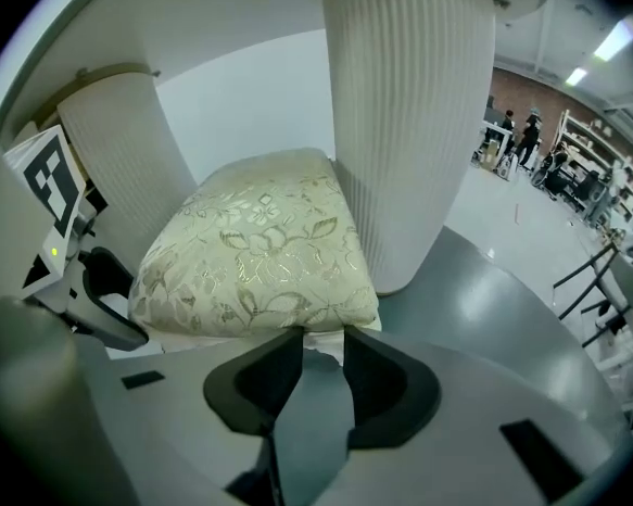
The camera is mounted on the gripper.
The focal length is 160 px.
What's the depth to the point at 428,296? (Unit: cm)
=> About 48.2 cm from the camera.
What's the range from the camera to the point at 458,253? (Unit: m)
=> Its depth is about 0.567 m.
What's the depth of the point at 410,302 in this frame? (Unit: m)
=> Close to 0.482 m.
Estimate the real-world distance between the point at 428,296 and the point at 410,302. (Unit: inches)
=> The distance is about 2.7 in.
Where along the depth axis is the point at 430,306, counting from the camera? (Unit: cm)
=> It's about 46.0 cm away.
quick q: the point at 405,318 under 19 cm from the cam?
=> Nope
